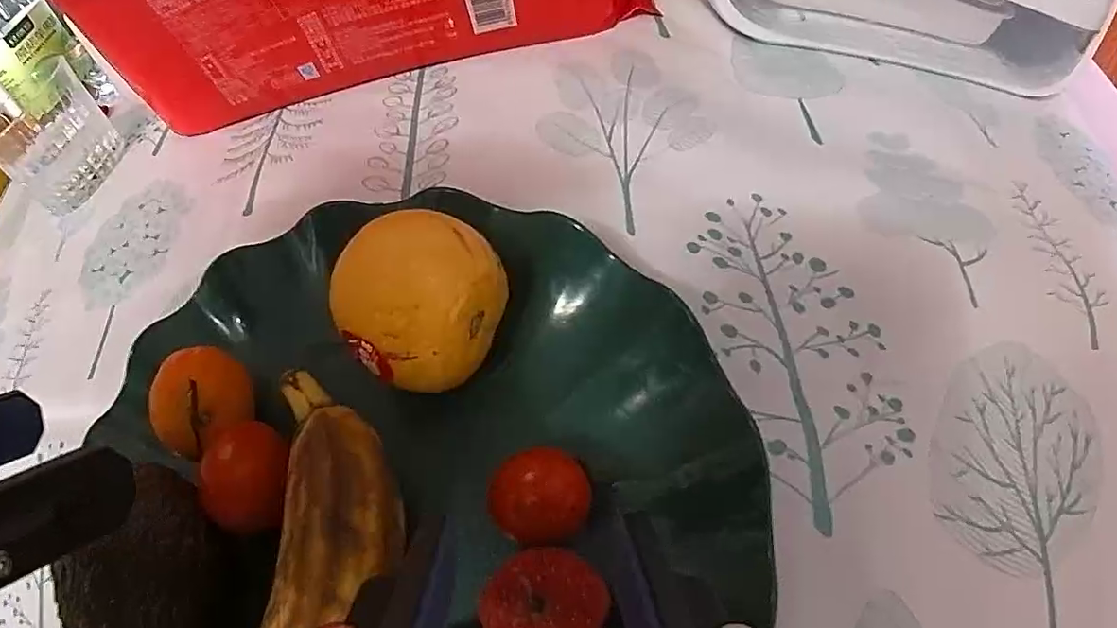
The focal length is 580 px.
If you pan a magnifier downward starting at the photo's top edge, which of the bumpy red lychee-like fruit at x=544, y=605 or the big yellow pomelo-like fruit at x=421, y=300 does it pass over first? the big yellow pomelo-like fruit
Would the mandarin at x=201, y=399 have to shift left in the image to move horizontally toward the bumpy red lychee-like fruit at x=544, y=605? no
If a scanner bar swept this photo starting at its right side, which would it pass over later, the mandarin at x=201, y=399 or the big yellow pomelo-like fruit at x=421, y=300? the mandarin
After a quarter turn clockwise of the image, which of the mandarin at x=201, y=399 or the bumpy red lychee-like fruit at x=544, y=605 lies closer to the right edge? the mandarin
